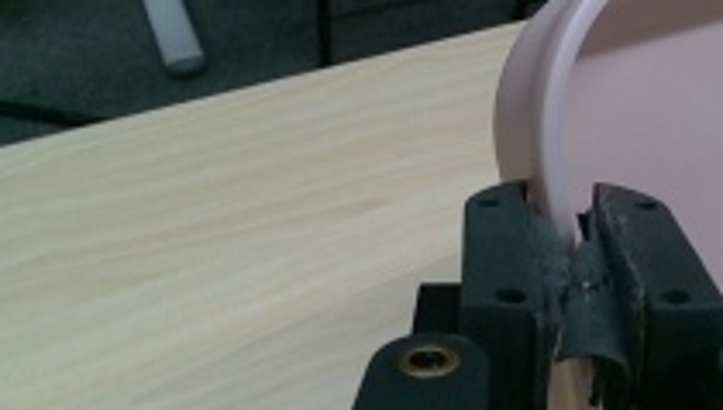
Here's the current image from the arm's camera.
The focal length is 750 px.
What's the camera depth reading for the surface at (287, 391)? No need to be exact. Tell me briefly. Maybe 338mm.
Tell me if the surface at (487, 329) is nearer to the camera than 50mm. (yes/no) no
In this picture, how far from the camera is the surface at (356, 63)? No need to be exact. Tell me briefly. About 483mm from the camera.
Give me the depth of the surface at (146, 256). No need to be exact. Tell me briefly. Looks like 389mm.
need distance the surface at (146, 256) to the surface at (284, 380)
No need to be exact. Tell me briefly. Somewhere around 100mm.
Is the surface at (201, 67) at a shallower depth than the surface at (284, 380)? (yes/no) no
